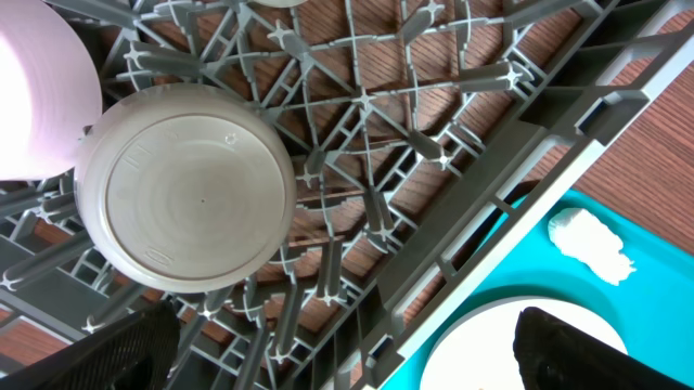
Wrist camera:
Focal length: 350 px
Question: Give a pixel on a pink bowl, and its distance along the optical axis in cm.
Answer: (x=31, y=88), 19 centimeters

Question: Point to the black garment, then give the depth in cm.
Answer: This photo doesn't show any black garment.

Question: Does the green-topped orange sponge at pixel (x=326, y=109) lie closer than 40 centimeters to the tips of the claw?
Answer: This photo doesn't show any green-topped orange sponge.

